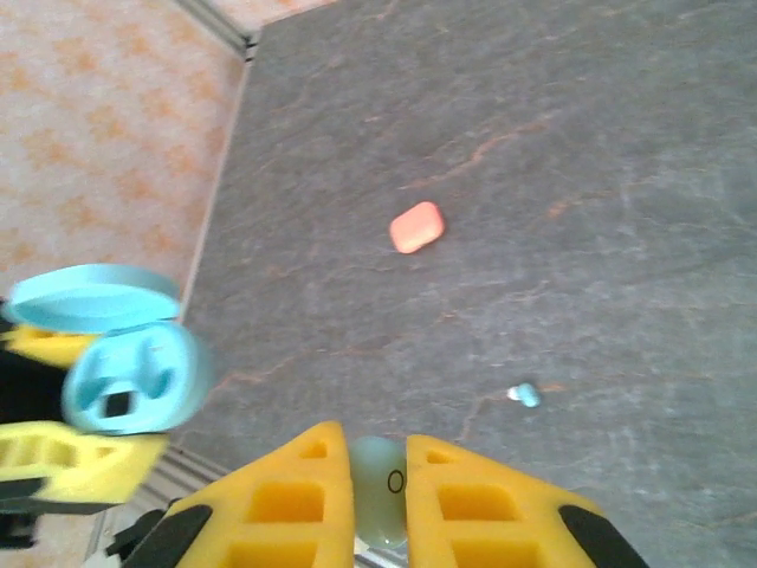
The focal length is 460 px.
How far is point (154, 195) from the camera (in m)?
0.77
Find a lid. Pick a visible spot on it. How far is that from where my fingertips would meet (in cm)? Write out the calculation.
Where the fingertips would meet: at (385, 454), depth ≈ 9.3 cm
Lid: at (88, 298), depth ≈ 15.9 cm
Ahead = object depth - fingertip depth = 15.9 - 9.3 = 6.6 cm
Right of the fingertips ≈ -10.3 cm
Down from the fingertips ≈ -2.9 cm
Straight-line distance = √(ahead² + right² + down²) = √(6.6² + (-10.3)² + (-2.9)²) = 12.6 cm
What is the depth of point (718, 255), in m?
0.37
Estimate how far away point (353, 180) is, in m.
0.60
